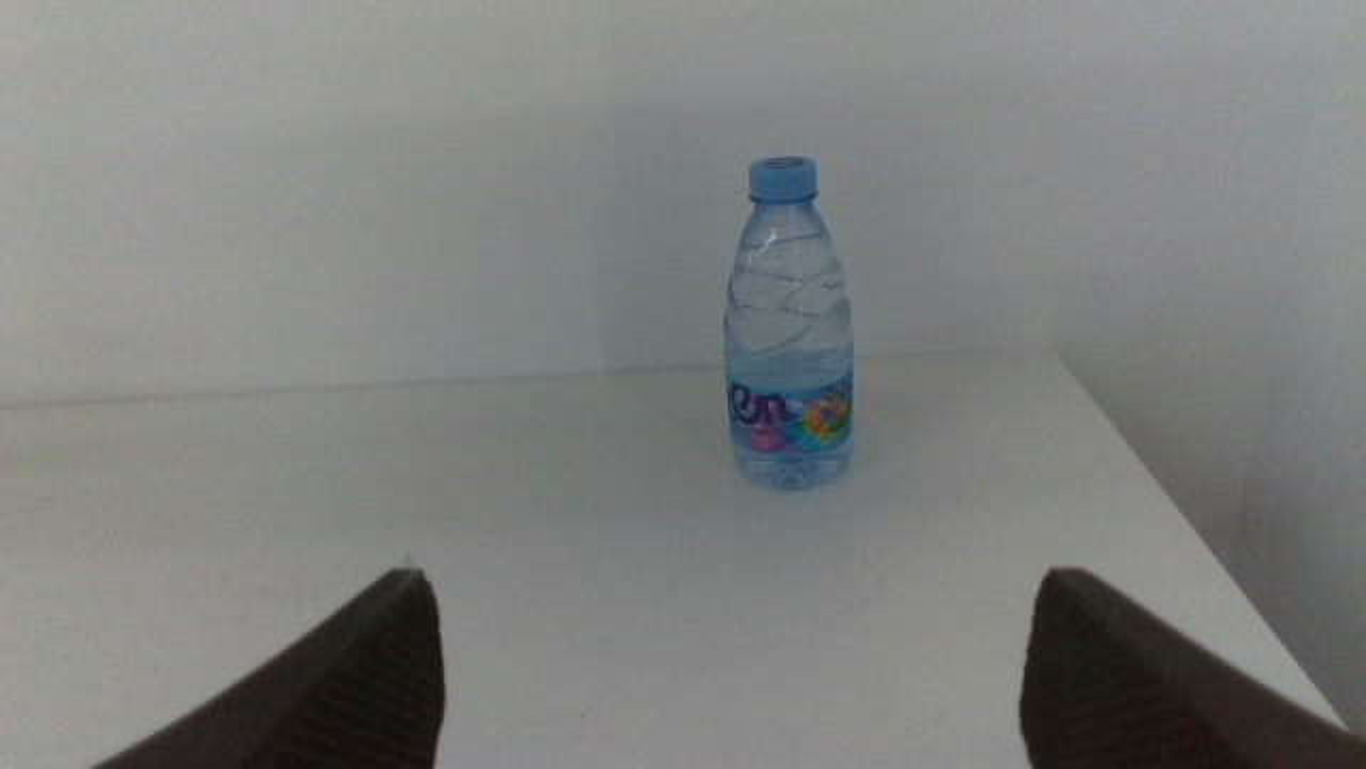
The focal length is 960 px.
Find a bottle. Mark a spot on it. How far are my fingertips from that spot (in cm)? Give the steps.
Where the fingertips would meet: pixel (736, 641), depth ≈ 11.9 cm
Bottle: pixel (790, 340), depth ≈ 46.7 cm
Ahead = object depth - fingertip depth = 46.7 - 11.9 = 34.8 cm
Right of the fingertips ≈ 4.6 cm
Down from the fingertips ≈ -5.3 cm
Total distance = √(ahead² + right² + down²) = √(34.8² + 4.6² + (-5.3)²) = 35.5 cm
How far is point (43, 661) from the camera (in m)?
0.422
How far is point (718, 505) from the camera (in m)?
0.507
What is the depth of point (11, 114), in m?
0.590
